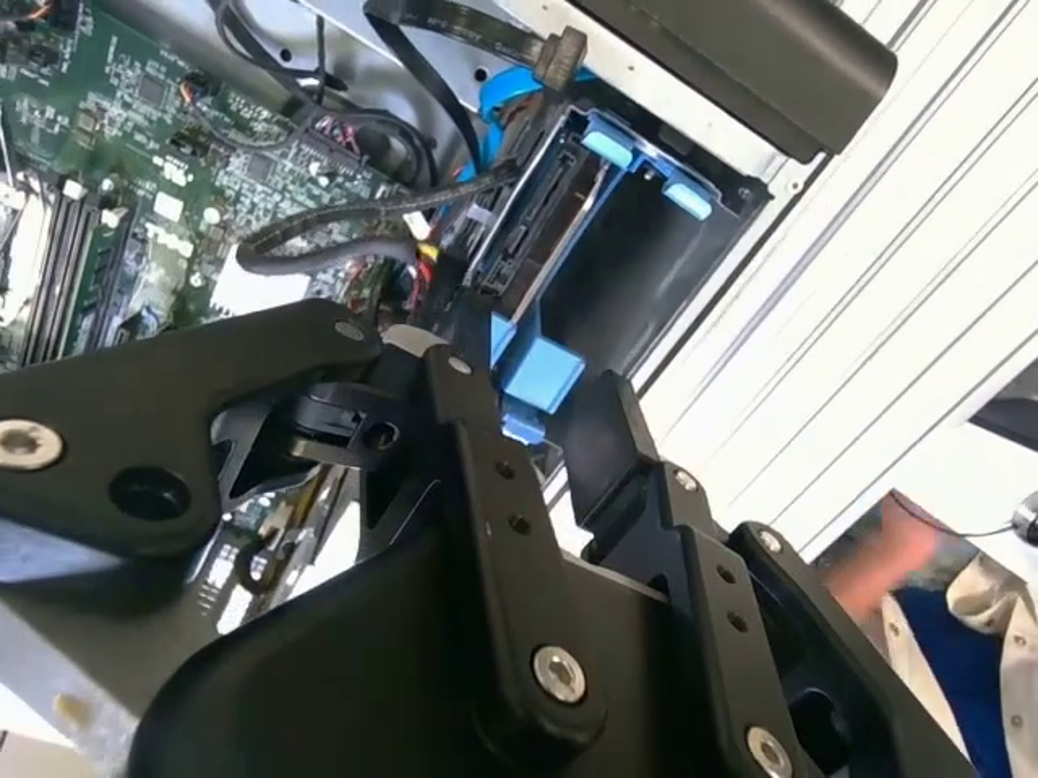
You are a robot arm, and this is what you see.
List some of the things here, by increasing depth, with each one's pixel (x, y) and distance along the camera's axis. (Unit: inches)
blue cable: [510, 85]; 7.5 in
black cable: [386, 29]; 8.7 in
black cable: [383, 274]; 12.7 in
black cable: [287, 140]; 12.9 in
green motherboard: [122, 214]; 13.4 in
black cable: [244, 561]; 17.6 in

